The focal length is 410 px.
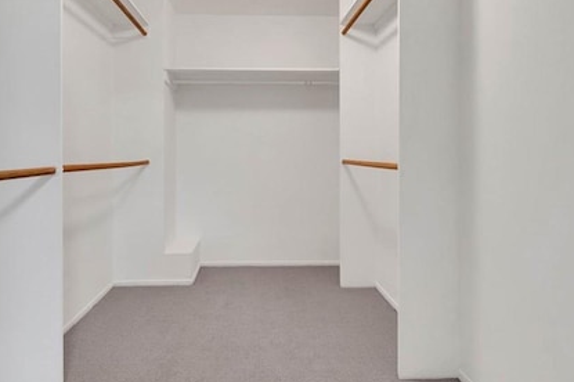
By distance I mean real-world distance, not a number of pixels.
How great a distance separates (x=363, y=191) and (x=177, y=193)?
64.8 inches

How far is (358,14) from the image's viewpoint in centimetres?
252

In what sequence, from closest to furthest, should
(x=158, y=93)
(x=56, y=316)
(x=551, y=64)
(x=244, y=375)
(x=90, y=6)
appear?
(x=551, y=64) → (x=56, y=316) → (x=244, y=375) → (x=90, y=6) → (x=158, y=93)

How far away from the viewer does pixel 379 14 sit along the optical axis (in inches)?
111

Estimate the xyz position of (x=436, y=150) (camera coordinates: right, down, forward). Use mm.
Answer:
(656, -188, 1831)

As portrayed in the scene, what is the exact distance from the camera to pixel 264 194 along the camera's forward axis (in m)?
3.73

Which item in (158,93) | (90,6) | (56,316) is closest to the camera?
(56,316)

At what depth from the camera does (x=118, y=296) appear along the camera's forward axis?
2.91 m

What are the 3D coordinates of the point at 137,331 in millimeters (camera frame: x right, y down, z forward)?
(-857, 791, 2343)

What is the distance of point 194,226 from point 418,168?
7.78 feet

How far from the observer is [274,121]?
3.66 m

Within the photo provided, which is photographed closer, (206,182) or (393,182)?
(393,182)

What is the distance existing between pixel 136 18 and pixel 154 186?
48.9 inches

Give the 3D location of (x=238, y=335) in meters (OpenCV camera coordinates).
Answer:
(-0.27, 0.79, 2.31)

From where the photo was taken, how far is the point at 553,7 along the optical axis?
1.23 m

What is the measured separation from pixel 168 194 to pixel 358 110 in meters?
1.65

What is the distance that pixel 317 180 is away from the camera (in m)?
3.77

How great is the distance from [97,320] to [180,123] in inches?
70.0

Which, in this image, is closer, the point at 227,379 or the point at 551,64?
the point at 551,64

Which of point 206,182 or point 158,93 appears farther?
point 206,182

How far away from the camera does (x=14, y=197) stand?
5.01 feet

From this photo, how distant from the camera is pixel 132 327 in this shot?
2.40 meters

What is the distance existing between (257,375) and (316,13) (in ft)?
9.47
